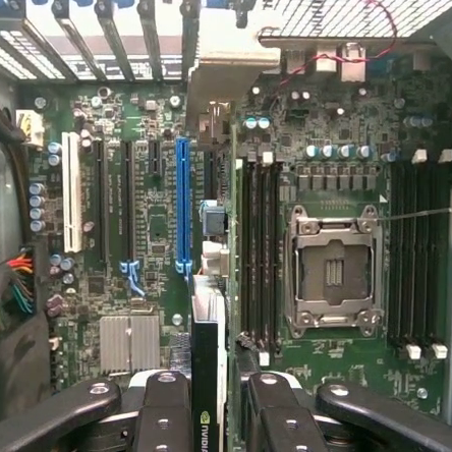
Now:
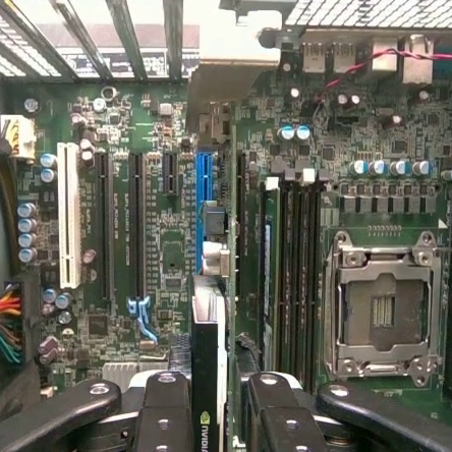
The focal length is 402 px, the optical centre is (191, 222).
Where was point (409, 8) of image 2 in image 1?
[338, 22]
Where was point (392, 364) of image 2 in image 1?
[342, 317]
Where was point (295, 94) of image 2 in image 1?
[256, 91]
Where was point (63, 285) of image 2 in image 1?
[67, 249]
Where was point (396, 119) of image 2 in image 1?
[340, 111]
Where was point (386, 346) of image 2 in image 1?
[337, 301]
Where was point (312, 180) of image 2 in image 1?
[270, 161]
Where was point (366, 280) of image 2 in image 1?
[319, 245]
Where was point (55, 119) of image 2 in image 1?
[60, 114]
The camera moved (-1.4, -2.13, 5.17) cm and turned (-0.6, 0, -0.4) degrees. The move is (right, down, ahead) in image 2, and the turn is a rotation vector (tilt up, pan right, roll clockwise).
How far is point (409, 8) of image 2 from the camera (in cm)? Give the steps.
Match in image 1: (338, 22)
Lens distortion: small
Corrected for the turn = (338, 22) rotated by (0.6, 0, 0.4) degrees = (340, 18)
Shift in x = 340 − 409 = -69 px
Pixels from centre = 340 − 191 = 149 px
Depth = (focal length × move right − pixels from centre × move ahead) ÷ shift = (402 × (-1.4) − 149 × 5.17) ÷ (-69) = (-562.8 − 770.33) ÷ (-69) = -1333.13 ÷ (-69) = 19.3 cm
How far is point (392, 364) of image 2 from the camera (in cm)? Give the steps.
Match in image 1: (342, 317)
Lens distortion: small
Corrected for the turn = (342, 317) rotated by (0.6, 0, 0.4) degrees = (341, 314)
Shift in x = 341 − 392 = -51 px
Pixels from centre = 341 − 191 = 150 px
Depth = (focal length × move right − pixels from centre × move ahead) ÷ shift = (402 × (-1.4) − 150 × 5.17) ÷ (-51) = (-562.8 − 775.5) ÷ (-51) = -1338.3 ÷ (-51) = 26.2 cm
